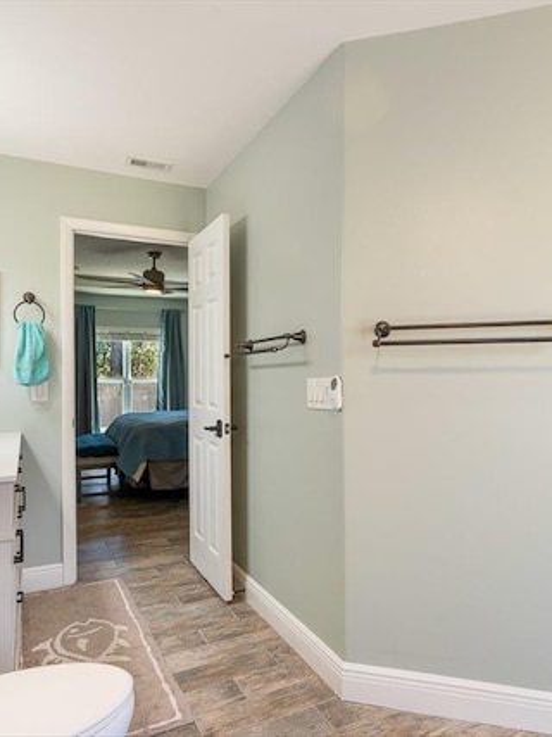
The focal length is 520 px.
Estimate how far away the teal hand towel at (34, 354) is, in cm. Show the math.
Edges: (30, 320), (30, 387)
Physical size ≈ 36.2 cm
Size in pixels = 387 - 320 = 67 px
Distance = focal length × physical size / size in pixels = 520 × 36.2 / 67 = 281.0 cm
